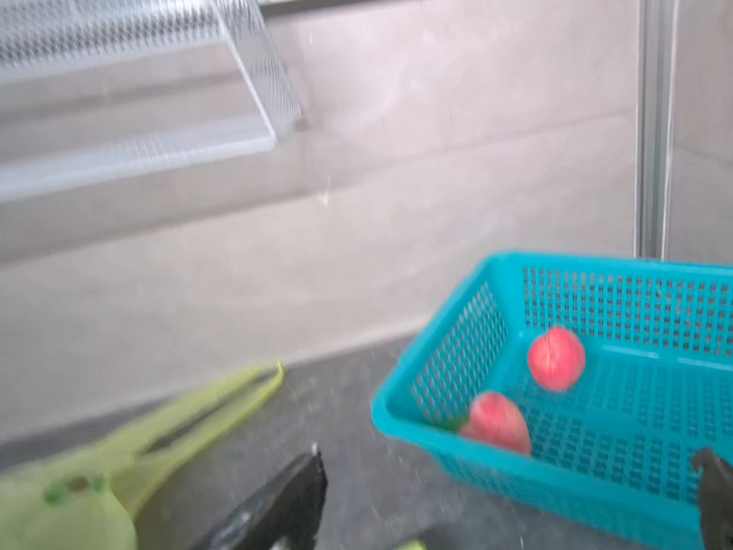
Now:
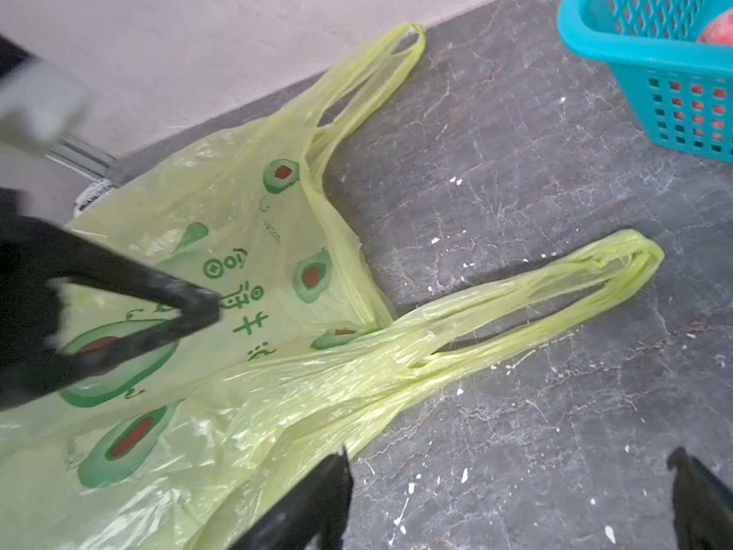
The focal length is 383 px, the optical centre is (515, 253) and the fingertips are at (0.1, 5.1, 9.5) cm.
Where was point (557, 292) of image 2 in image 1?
out of view
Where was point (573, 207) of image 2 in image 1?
[385, 538]
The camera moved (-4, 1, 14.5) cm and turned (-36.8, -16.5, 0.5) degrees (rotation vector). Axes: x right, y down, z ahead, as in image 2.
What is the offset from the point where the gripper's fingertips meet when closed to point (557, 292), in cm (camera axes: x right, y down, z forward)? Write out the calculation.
In image 1: out of view, so can't triangulate
Depth ≈ 24.1 cm
Right of the camera ≈ 2.6 cm
Down from the camera ≈ 2.3 cm
From the fingertips = (right, down, depth) - fingertips = (2.6, 2.3, 24.1) - (0.1, 5.1, 9.5) = (2.5, -2.8, 14.6) cm
Between the fingers? no
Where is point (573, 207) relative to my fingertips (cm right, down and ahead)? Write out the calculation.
In image 1: (385, 538)
Lens distortion: small
Corrected for the turn = (385, 538) rotated by (36.8, 16.5, -0.5) degrees = (517, 246)
Disparity in x = 517 - 573 = -56 px
Pixels from centre = 517 - 515 = 2 px
Depth = (focal length · move right - pixels from centre · move ahead) / disparity = (383 · (-4) - 2 · 14.5) / (-56) = (-1532 - 29) / (-56) = -1561 / (-56) = 27.9 cm
Right of the camera ≈ 4.3 cm
Down from the camera ≈ -3.2 cm
From the fingertips = (right, down, depth) - fingertips = (4.3, -3.2, 27.9) - (0.1, 5.1, 9.5) = (4.2, -8.3, 18.4) cm
Between the fingers? no
